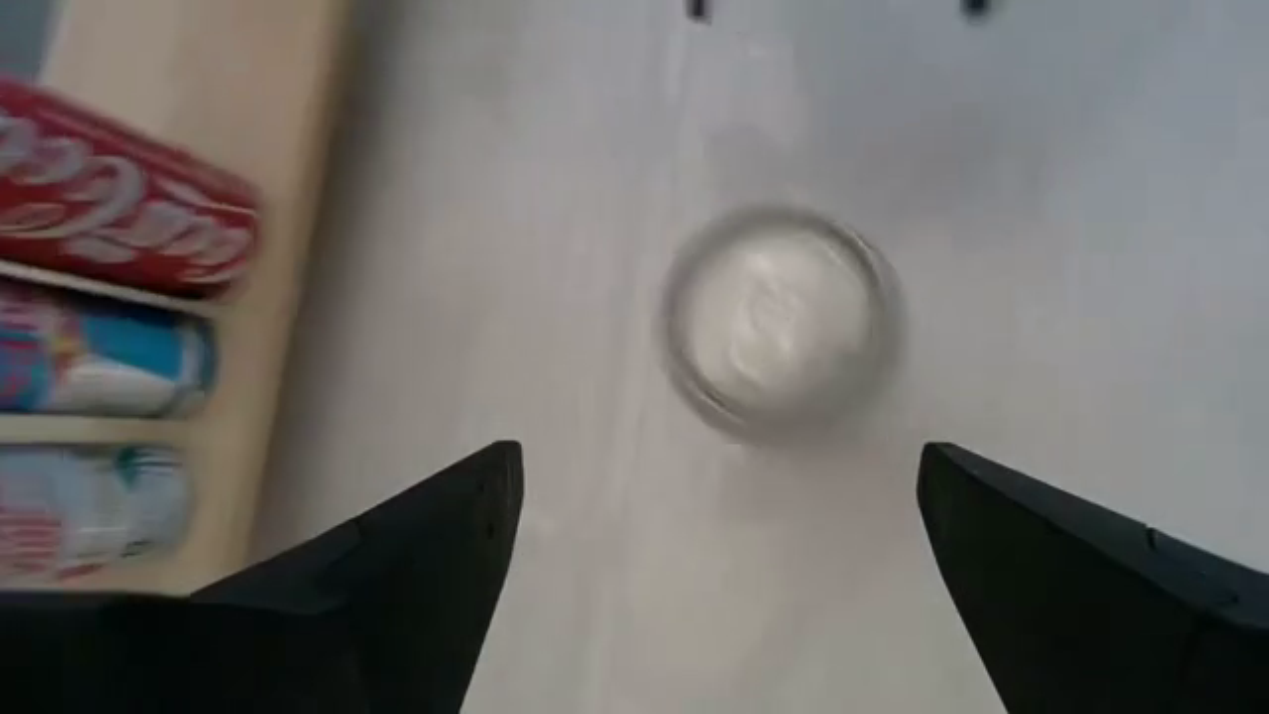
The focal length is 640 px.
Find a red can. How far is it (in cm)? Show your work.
Pixel: (129, 217)
Endpoints: (103, 278), (135, 131)
Size in the image = √((135 - 103)² + (278 - 131)²) = 150 px
Physical size ≈ 5.6 cm
Depth = focal length · physical size / size in the image = 640 · 5.6 / 150 = 23.9 cm
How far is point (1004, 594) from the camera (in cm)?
8.2
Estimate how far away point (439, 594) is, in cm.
7.7
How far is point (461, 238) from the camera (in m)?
0.326
